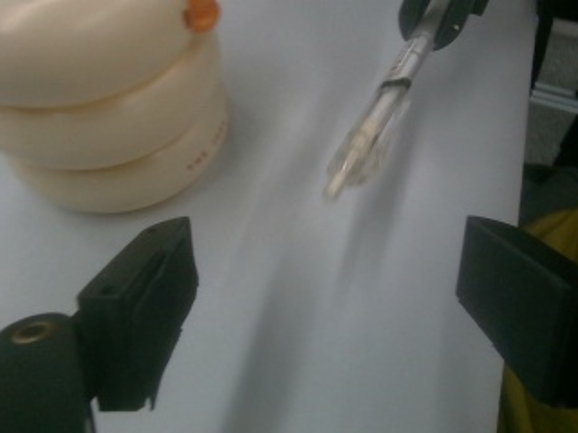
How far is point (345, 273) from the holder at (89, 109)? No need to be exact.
12 cm.
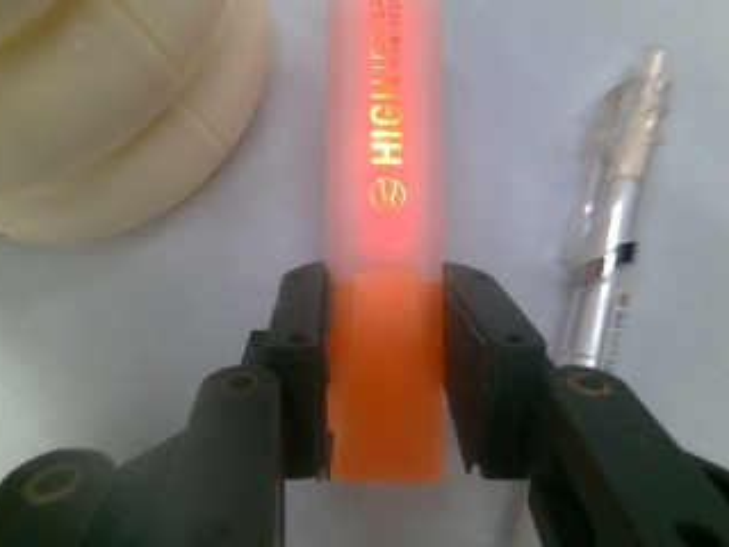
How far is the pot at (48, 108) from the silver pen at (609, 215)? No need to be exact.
12 cm.
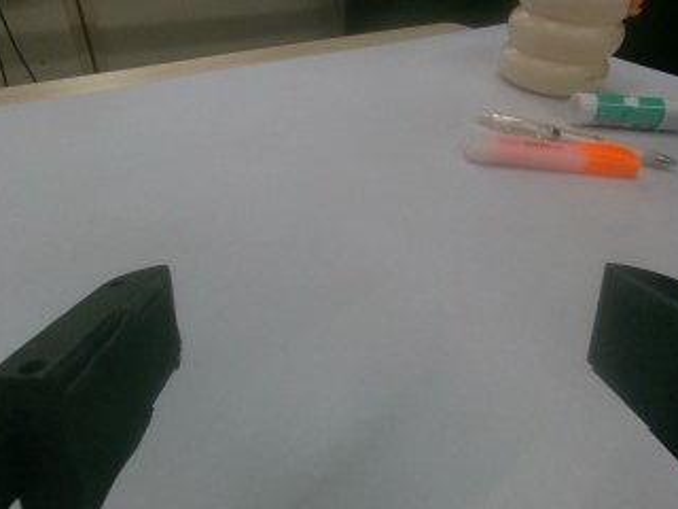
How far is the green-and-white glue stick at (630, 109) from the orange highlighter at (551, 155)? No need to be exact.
11 cm.
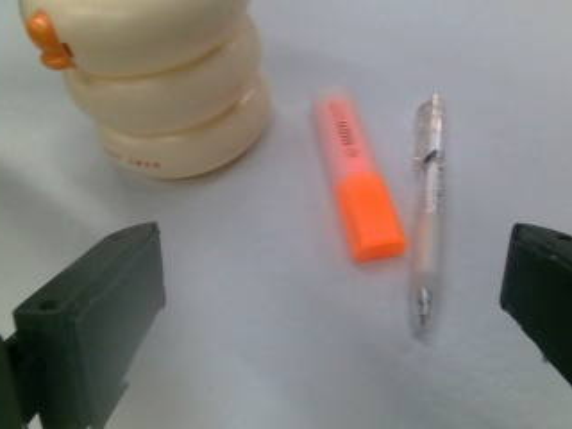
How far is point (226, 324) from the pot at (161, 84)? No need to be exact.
11 cm.
